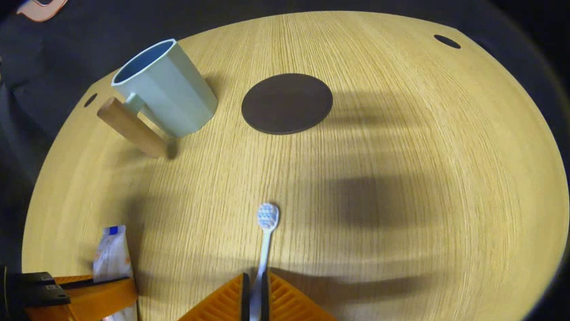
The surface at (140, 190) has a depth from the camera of 18 cm.
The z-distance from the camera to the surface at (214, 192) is 16 cm.
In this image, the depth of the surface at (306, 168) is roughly 16 cm.
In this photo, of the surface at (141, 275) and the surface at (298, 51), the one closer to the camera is the surface at (141, 275).
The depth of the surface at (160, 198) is 17 cm.
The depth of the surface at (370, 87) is 20 cm.
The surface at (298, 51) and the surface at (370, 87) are 11 cm apart.
